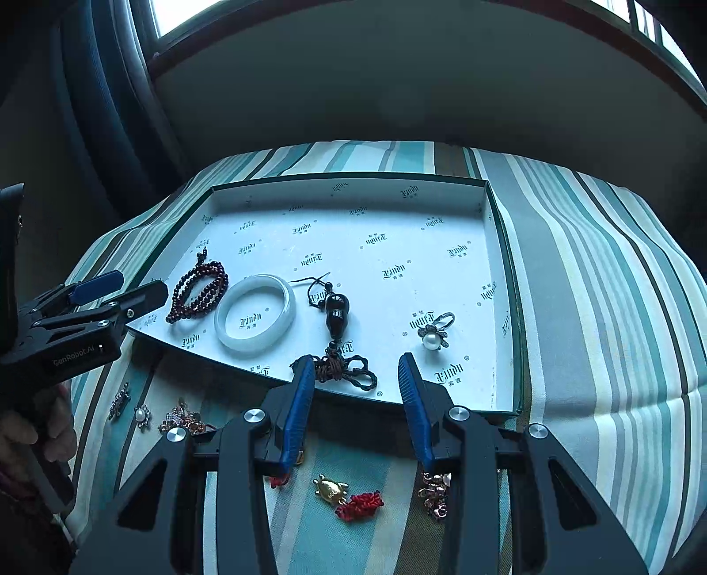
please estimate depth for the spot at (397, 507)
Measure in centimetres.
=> 11.2
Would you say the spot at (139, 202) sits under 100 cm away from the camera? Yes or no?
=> Yes
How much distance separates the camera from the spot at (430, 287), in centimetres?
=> 19.6
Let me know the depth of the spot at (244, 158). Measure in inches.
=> 18.8
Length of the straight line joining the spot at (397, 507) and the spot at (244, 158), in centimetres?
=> 60.1
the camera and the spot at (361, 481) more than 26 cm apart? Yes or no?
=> No
